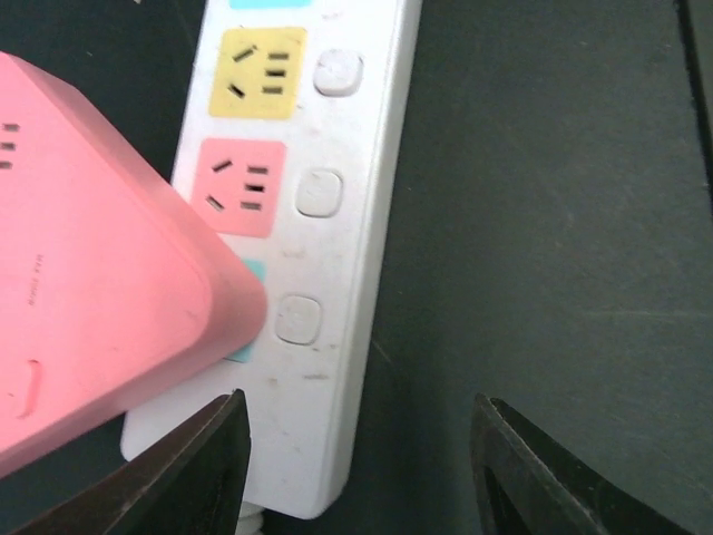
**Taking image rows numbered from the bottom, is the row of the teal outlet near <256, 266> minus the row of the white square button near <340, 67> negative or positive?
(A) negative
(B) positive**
(A) negative

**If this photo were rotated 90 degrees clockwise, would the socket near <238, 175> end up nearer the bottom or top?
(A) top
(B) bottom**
(A) top

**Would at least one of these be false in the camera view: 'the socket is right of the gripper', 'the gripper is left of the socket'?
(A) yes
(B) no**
(A) yes

